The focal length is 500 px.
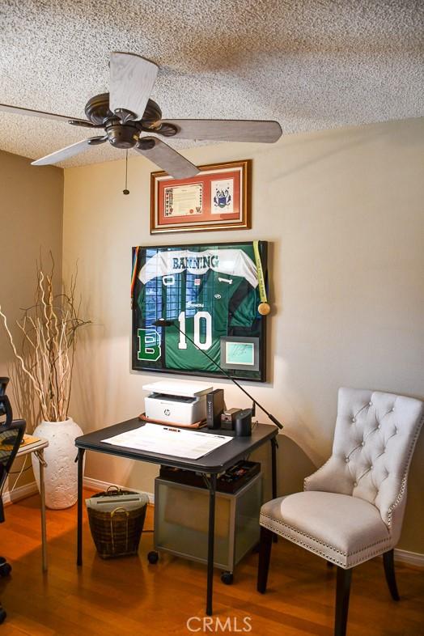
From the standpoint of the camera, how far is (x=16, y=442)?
222cm

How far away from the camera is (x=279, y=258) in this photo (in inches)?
121

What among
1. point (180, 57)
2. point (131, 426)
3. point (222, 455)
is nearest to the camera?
point (180, 57)

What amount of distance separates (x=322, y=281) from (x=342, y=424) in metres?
0.83

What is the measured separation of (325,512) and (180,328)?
1.54 meters

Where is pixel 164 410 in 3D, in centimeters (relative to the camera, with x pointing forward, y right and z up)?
(300, -28, -56)

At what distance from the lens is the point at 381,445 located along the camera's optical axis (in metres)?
2.55

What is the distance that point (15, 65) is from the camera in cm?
214

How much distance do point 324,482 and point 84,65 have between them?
2.30m

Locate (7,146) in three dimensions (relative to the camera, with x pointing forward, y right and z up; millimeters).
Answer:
(3328, -1364, 1148)

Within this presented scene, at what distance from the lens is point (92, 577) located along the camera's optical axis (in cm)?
262

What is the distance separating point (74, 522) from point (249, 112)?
2738mm

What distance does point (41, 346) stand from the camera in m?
3.69

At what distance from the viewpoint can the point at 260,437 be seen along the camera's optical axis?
277 cm

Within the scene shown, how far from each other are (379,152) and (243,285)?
1093mm

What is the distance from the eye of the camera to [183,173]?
243 centimetres

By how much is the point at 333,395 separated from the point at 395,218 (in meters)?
1.06

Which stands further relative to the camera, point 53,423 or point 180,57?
point 53,423

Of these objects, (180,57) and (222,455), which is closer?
(180,57)

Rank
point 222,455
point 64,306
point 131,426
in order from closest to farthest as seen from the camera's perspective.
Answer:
point 222,455 < point 131,426 < point 64,306

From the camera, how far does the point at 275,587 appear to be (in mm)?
2541

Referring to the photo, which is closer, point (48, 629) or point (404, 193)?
point (48, 629)

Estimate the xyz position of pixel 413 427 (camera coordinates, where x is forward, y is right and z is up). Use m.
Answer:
(2.44, 0.99, -0.54)
